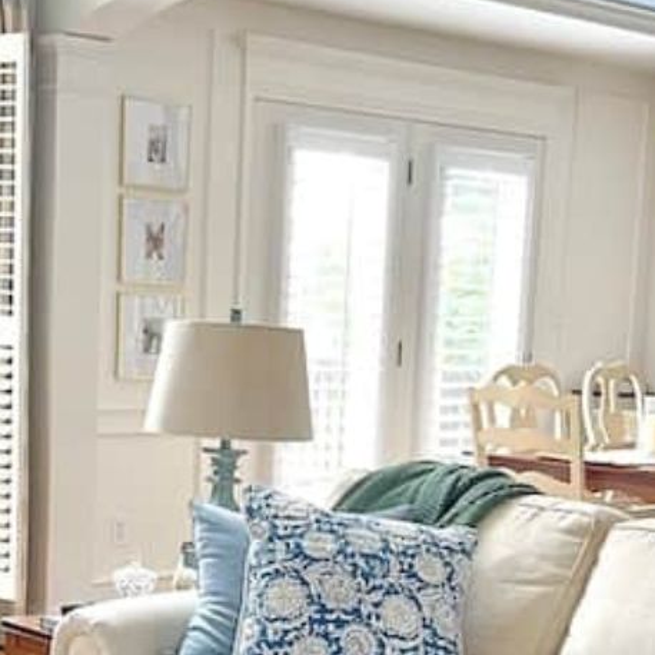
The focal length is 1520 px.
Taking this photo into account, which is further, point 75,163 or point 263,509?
point 75,163

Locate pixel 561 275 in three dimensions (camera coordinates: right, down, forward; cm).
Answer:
(116, -26, 762)

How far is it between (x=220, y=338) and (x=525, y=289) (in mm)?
4315

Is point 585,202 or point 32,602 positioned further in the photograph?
point 585,202

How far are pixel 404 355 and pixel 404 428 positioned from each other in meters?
0.34

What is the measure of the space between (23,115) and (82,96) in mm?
318

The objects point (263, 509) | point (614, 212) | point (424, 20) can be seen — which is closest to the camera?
point (263, 509)

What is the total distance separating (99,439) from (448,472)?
262 cm

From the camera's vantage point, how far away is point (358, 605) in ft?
9.59

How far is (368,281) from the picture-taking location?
22.3 feet

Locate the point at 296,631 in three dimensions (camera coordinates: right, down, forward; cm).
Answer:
(-6, 59, 290)

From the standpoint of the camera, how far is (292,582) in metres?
2.93

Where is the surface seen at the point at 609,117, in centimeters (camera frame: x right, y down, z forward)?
(142, -105, 776)

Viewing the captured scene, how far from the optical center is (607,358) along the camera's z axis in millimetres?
7886

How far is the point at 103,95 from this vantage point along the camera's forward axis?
5390 millimetres

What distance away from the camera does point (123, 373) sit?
573 cm

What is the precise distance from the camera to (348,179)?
6.67m

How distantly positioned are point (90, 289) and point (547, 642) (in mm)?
2811

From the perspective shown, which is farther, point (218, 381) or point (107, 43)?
point (107, 43)

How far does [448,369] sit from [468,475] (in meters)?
3.86

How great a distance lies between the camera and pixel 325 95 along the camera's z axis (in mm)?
6494

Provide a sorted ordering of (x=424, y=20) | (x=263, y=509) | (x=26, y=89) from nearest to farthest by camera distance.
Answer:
1. (x=263, y=509)
2. (x=26, y=89)
3. (x=424, y=20)

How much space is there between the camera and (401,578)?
296 cm
